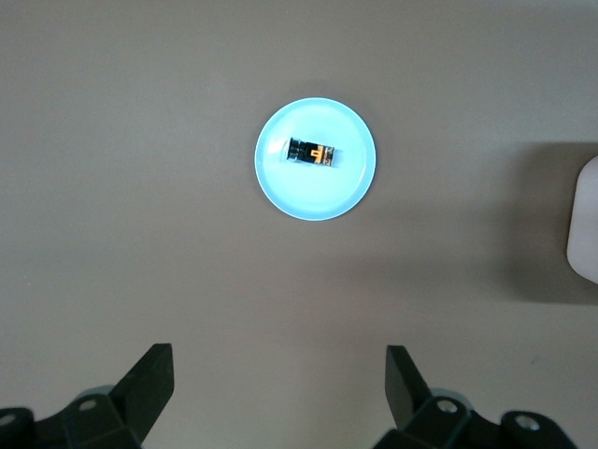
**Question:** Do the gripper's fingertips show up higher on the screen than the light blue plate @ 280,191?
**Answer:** No

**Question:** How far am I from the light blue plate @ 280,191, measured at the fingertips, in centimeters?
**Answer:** 43.2 cm

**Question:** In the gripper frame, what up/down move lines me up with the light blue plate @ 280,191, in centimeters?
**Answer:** Up 8.5 cm

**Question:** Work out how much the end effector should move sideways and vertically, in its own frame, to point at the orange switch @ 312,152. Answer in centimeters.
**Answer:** Right 2.5 cm, then up 14.0 cm

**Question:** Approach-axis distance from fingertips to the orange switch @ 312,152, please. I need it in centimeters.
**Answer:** 38.4 cm

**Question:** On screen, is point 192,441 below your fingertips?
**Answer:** Yes

